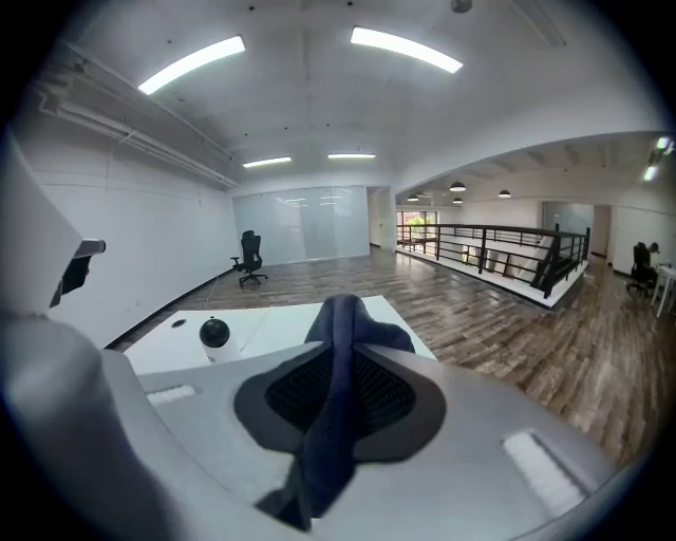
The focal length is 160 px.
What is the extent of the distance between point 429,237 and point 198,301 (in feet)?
18.416

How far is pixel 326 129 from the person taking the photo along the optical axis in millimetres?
3015

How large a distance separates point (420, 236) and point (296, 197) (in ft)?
12.465

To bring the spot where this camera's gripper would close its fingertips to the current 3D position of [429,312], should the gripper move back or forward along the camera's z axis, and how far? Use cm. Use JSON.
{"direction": "forward", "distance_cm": 149.8}

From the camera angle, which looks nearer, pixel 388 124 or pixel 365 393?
pixel 365 393

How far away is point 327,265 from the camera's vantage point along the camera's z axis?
3.863m

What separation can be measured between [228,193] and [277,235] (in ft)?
6.183

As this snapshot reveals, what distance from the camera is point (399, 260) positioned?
385.8 centimetres

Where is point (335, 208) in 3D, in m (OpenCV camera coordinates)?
(-0.253, -1.666, 4.349)

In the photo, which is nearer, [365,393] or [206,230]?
[365,393]

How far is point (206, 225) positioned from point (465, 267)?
5.641 m

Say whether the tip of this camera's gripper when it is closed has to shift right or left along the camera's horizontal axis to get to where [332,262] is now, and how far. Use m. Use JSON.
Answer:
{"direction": "left", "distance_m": 0.310}

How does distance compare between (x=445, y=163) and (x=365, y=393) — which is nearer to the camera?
(x=365, y=393)

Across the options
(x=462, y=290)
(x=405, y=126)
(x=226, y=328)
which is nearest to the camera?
(x=226, y=328)

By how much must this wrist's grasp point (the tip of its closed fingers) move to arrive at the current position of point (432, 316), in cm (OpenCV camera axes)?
(94.1, 46.6, 142.2)

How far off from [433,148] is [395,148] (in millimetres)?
1589

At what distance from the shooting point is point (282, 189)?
3964 millimetres

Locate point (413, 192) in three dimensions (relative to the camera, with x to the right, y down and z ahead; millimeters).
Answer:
(2069, -2239, 4309)

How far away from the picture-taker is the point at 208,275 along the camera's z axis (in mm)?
3014

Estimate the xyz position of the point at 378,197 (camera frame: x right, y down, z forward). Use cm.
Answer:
(113.9, -234.3, 498.8)

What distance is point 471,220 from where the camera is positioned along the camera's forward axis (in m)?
3.822

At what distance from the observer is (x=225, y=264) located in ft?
11.992

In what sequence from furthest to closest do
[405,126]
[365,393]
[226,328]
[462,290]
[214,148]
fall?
[405,126], [214,148], [462,290], [226,328], [365,393]

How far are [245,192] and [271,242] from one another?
1.606 m

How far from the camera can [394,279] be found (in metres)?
2.646

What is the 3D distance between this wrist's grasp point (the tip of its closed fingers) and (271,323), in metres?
0.403

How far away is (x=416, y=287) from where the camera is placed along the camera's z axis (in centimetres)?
225.0
